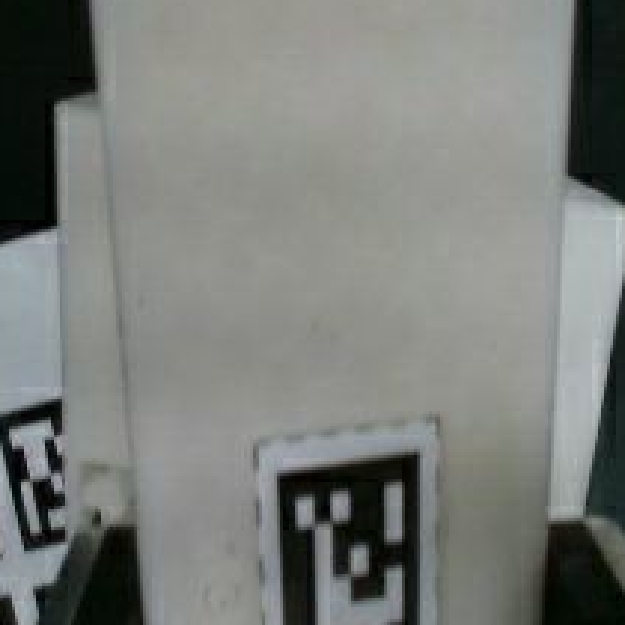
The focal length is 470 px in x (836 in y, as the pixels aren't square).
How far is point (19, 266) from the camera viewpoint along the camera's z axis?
0.240 metres

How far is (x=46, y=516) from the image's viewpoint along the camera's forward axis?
0.264m

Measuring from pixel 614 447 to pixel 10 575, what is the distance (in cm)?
33.6

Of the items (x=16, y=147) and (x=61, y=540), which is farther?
(x=61, y=540)

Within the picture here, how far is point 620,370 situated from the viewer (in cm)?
24.2

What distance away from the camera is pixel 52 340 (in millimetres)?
247

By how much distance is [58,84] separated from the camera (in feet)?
0.741

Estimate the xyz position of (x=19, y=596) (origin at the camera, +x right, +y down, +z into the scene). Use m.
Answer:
(-0.170, 0.093, 0.273)

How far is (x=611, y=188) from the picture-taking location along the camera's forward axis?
0.747 ft

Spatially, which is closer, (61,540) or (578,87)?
(578,87)

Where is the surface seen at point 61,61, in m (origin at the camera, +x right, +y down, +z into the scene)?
(-0.120, -0.067, 0.224)

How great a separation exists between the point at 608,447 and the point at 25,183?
0.308m

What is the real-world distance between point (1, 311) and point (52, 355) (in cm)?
2.8

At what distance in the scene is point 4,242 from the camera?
0.785 feet

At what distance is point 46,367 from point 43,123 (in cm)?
7.2

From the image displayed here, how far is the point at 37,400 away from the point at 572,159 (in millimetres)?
282

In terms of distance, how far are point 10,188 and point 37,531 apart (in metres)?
0.109

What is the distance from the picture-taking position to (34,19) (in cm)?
22.1

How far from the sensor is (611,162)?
0.740ft

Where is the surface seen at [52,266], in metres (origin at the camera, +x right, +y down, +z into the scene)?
(-0.132, -0.013, 0.240)
